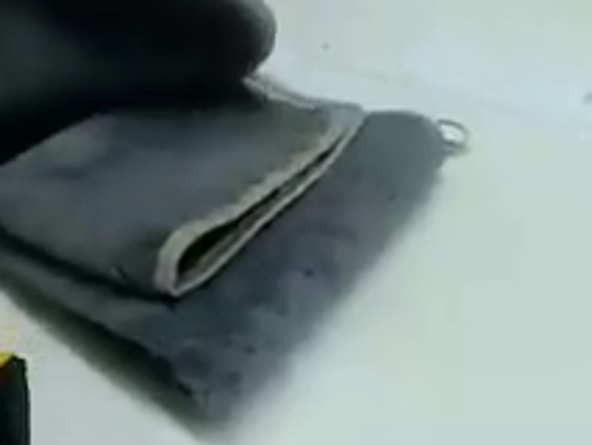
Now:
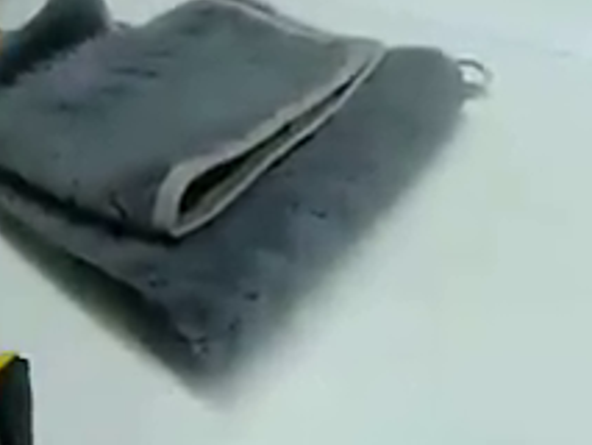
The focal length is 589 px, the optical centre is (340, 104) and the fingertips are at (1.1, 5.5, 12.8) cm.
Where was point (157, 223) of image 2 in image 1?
[157, 284]
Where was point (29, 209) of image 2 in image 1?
[32, 270]
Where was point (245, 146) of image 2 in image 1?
[238, 210]
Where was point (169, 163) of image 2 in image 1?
[167, 228]
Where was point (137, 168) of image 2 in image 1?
[137, 232]
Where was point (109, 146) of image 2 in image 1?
[109, 211]
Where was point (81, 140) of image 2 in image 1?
[82, 206]
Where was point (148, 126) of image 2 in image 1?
[145, 192]
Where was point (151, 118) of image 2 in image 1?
[147, 184]
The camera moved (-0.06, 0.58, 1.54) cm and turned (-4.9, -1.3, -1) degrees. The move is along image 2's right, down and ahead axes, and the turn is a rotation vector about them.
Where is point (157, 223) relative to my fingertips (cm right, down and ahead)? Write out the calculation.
Same point in image 1: (157, 284)
Lens distortion: too large to triangulate
Estimated depth ≈ 16.6 cm
Right of the camera ≈ -5.4 cm
Down from the camera ≈ 3.6 cm
Offset = (right, down, depth) - fingertips = (-5.4, 3.6, 16.6) - (1.1, 5.5, 12.8) = (-6.5, -1.9, 3.8) cm
Would the fingertips close on that exact spot? no
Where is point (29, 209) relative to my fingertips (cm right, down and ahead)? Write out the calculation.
Same point in image 1: (32, 270)
Lens distortion: too large to triangulate
Estimated depth ≈ 20.1 cm
Right of the camera ≈ -12.0 cm
Down from the camera ≈ 4.1 cm
Offset = (right, down, depth) - fingertips = (-12.0, 4.1, 20.1) - (1.1, 5.5, 12.8) = (-13.1, -1.4, 7.3) cm
Would the fingertips close on that exact spot? no
